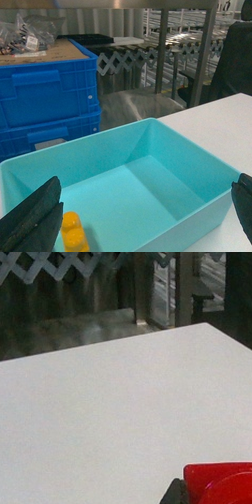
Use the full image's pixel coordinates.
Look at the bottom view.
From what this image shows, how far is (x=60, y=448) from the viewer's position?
566 mm

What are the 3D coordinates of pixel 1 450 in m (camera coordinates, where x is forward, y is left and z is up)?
(0.571, 0.153, -0.093)

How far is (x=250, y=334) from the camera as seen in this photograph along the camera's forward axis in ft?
4.448

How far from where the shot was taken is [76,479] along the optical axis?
0.509 m

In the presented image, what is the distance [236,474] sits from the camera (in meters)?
0.088

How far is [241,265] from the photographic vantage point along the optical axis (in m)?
1.215

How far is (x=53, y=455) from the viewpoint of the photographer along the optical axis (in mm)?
555

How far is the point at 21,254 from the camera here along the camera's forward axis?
1712mm

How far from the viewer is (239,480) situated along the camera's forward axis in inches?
3.38

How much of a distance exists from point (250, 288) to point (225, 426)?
78.2cm

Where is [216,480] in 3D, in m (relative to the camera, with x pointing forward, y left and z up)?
(0.092, -0.020, -0.023)

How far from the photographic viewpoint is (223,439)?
0.559 meters

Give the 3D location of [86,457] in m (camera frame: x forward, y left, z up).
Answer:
(0.547, 0.048, -0.099)
